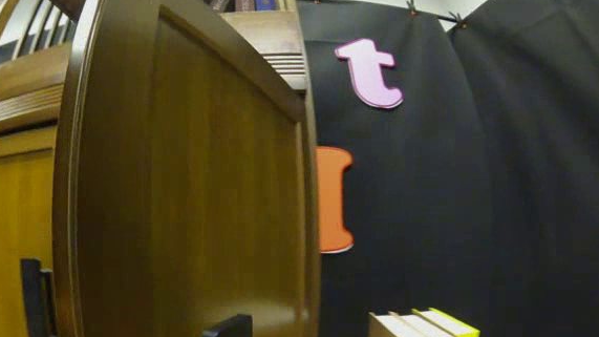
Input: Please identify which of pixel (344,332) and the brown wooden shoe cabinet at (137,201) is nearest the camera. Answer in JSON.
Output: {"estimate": "brown wooden shoe cabinet at (137,201)"}
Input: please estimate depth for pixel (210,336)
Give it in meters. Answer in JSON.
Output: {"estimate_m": 0.095}
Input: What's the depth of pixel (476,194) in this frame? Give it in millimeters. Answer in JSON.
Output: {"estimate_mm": 949}
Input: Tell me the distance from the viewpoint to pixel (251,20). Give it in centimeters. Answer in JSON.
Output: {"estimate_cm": 43.2}
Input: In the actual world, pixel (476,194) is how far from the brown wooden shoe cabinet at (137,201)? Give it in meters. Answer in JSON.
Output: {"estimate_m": 1.033}
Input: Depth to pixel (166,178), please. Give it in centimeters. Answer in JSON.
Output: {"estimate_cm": 15.2}
